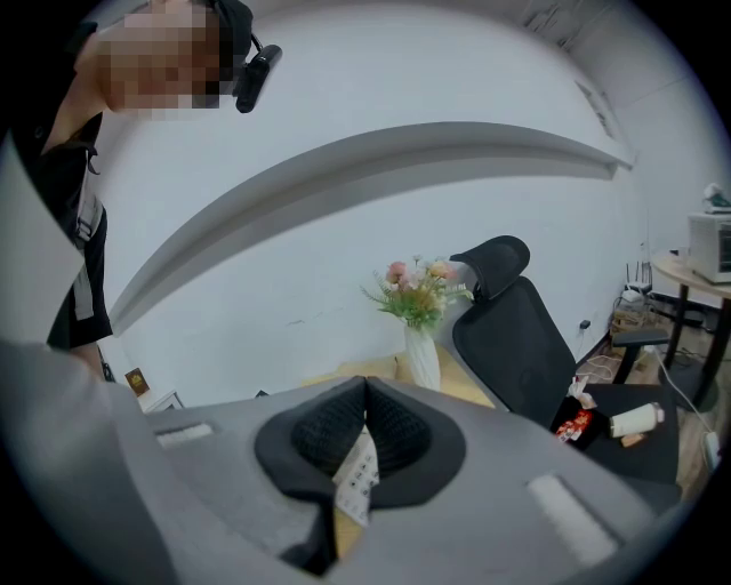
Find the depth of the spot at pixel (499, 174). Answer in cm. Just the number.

57.0

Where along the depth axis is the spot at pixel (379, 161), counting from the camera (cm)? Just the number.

57.8

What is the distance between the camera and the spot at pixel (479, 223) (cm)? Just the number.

60.3

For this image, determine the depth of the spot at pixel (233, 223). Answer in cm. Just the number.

61.5

